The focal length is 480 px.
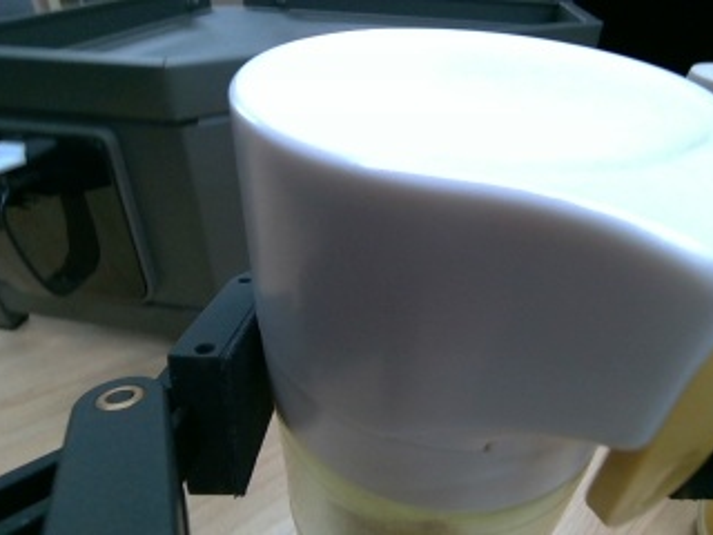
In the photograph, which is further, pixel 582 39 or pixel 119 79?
pixel 582 39

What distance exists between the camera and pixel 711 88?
23.6cm

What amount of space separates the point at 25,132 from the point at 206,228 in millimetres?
74

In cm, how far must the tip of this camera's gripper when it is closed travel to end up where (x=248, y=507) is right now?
13.1

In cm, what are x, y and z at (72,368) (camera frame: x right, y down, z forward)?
(-14.0, 5.0, 24.6)

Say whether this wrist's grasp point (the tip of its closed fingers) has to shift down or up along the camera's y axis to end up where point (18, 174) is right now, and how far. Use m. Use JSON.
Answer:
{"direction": "up", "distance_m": 0.041}

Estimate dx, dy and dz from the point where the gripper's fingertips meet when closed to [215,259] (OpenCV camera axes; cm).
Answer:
(-7.6, -1.0, 9.5)

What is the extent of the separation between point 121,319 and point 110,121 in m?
0.101

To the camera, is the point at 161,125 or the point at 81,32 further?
the point at 81,32

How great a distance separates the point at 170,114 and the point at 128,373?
0.135 metres

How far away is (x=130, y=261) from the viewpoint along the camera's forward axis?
21.2cm

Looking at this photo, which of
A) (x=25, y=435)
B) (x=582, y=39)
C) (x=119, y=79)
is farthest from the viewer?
(x=582, y=39)

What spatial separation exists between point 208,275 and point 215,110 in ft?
0.226

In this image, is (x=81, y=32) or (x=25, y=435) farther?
(x=81, y=32)

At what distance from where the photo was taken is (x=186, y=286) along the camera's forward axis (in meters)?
0.217

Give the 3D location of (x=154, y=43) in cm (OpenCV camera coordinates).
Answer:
(-12.8, -14.2, 31.3)

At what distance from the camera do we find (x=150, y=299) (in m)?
0.226

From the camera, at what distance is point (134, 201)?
0.649 ft

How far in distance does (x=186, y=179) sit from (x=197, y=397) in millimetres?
134

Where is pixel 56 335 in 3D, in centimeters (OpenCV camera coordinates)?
(-15.9, 3.6, 26.5)

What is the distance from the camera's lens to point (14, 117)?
191mm

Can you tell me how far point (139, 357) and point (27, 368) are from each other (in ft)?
0.167

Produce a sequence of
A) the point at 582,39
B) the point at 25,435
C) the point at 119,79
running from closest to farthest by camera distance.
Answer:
the point at 119,79 → the point at 25,435 → the point at 582,39

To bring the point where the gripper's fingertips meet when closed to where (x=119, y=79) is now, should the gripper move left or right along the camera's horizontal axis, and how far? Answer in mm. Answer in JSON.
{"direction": "left", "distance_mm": 100}

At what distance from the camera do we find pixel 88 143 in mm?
184

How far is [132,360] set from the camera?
0.826 ft

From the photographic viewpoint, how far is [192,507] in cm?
19.0
